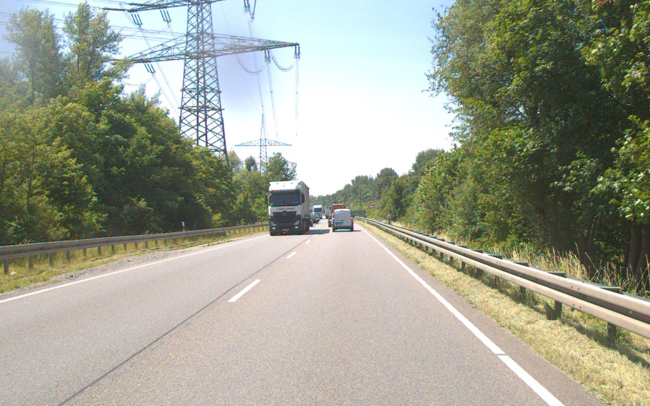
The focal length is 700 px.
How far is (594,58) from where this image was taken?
48.8ft

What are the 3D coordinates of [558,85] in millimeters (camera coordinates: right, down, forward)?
(5748, -2764, 16898)

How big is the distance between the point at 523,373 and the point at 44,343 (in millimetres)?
5429

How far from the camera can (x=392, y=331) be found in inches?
353

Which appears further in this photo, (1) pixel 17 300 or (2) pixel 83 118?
(2) pixel 83 118

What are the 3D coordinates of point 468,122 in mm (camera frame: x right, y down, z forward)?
(4977, -2650, 23843)

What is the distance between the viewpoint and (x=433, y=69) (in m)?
23.5

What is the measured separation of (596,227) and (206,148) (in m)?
58.2

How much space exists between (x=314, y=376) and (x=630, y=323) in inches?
118

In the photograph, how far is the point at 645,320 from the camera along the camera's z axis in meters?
6.10

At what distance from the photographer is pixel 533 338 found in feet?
27.2

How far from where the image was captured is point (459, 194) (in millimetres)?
36181

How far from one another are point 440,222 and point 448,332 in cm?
3120

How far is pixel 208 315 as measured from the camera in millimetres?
10365

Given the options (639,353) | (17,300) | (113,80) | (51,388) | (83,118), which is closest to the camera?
(51,388)

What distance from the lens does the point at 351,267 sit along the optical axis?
19631 millimetres

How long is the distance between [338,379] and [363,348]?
57.2 inches

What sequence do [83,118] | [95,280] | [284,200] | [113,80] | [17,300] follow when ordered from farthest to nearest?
[113,80] → [284,200] → [83,118] → [95,280] → [17,300]

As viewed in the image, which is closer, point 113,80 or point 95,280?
point 95,280

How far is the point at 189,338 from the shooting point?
861 cm

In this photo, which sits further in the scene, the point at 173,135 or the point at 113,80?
the point at 173,135

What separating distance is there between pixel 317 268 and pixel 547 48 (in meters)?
8.19

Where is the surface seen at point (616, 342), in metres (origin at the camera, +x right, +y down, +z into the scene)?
(3.22, 1.47, 7.51)
